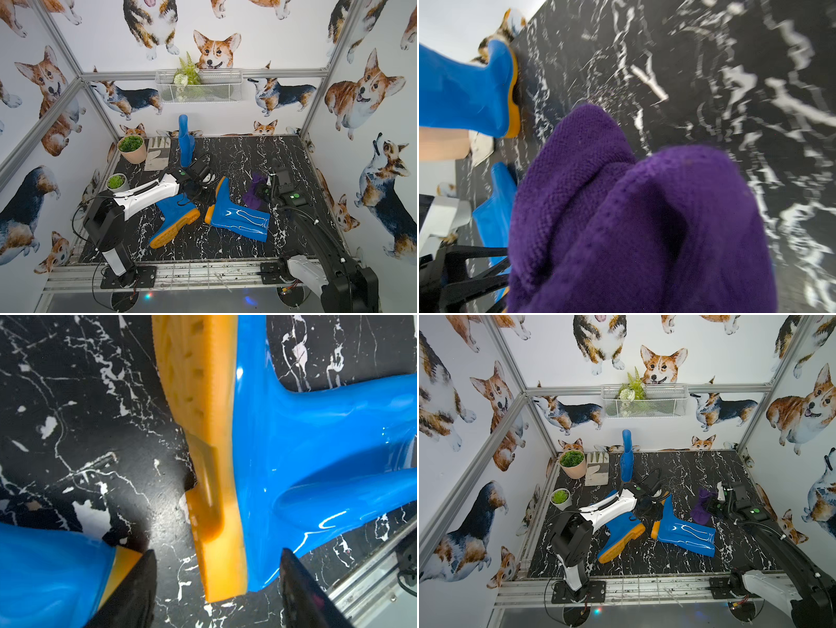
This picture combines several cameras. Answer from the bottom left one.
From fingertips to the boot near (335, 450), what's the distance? Approximately 167 millimeters.
